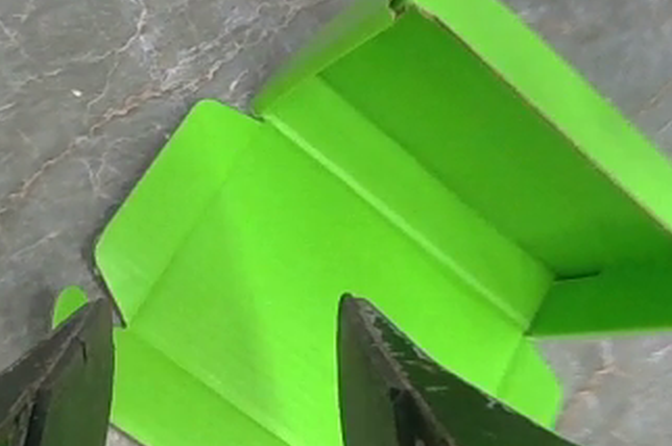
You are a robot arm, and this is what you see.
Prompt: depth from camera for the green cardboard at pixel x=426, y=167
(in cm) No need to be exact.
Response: 27

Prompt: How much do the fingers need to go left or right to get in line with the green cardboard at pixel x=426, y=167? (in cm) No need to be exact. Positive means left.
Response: -7

